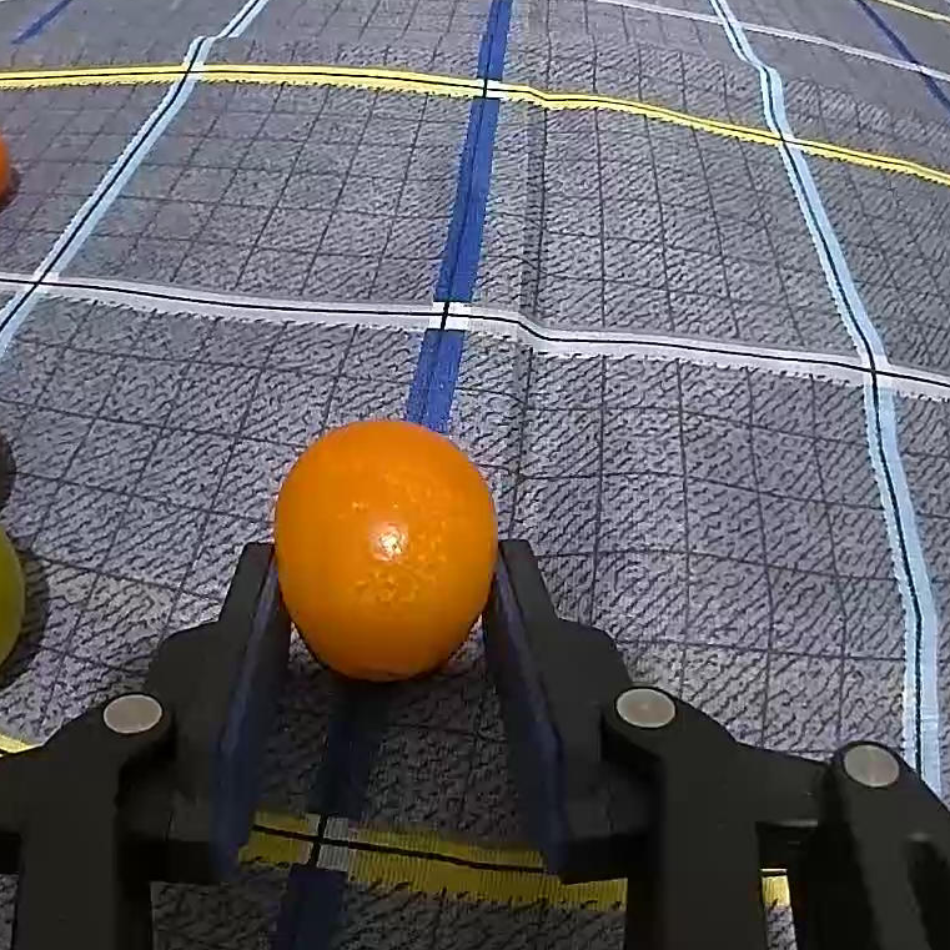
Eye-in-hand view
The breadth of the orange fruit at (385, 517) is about 30mm.
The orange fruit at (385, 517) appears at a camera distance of 100mm.
